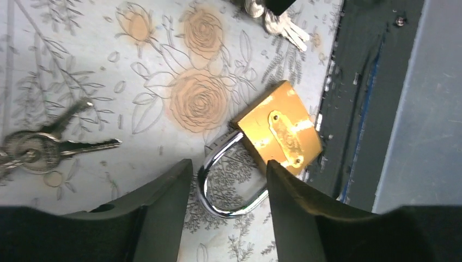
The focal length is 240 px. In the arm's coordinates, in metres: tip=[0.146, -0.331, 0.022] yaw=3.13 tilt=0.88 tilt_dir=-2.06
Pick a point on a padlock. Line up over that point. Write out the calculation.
Padlock: pixel (276, 133)
Going straight down, the gripper lands at: (220, 159)
Offset right in the image ≈ 0.037 m
Offset up in the image ≈ 0.016 m
Image right, in the arm's axes = (cos(yaw), sin(yaw)) = (cos(3.13), sin(3.13)) = (-1.000, 0.012)
Image up, in the arm's axes = (-sin(yaw), cos(yaw)) = (-0.012, -1.000)
Move = offset right · image right + offset up · image up = 0.037 · (-1.000, 0.012) + 0.016 · (-0.012, -1.000) = (-0.037, -0.016) m
Target = tip + move = (0.146, -0.331) + (-0.037, -0.016) = (0.109, -0.347) m
Distance to move = √((-0.037)² + (-0.016)²) = 0.040 m
Lined up to begin with (within 0.02 m)? 0.040 ≥ 0.02, so no
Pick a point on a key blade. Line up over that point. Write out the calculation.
Key blade: pixel (71, 147)
Going straight down, the gripper lands at: (220, 159)
Offset right in the image ≈ -0.084 m
Offset up in the image ≈ 0.014 m
Image right, in the arm's axes = (cos(yaw), sin(yaw)) = (cos(3.13), sin(3.13)) = (-1.000, 0.012)
Image up, in the arm's axes = (-sin(yaw), cos(yaw)) = (-0.012, -1.000)
Move = offset right · image right + offset up · image up = -0.084 · (-1.000, 0.012) + 0.014 · (-0.012, -1.000) = (0.084, -0.015) m
Target = tip + move = (0.146, -0.331) + (0.084, -0.015) = (0.230, -0.346) m
Distance to move = √(0.084² + (-0.015)²) = 0.085 m
Lined up to begin with (within 0.02 m)? 0.085 ≥ 0.02, so no
